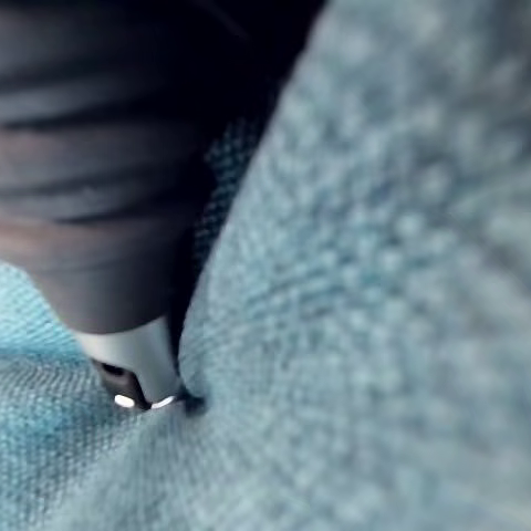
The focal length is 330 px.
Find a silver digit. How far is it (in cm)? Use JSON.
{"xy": [134, 371], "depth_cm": 8.1}
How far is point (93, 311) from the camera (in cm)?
7.0
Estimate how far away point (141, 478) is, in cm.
7.8
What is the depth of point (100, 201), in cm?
5.6
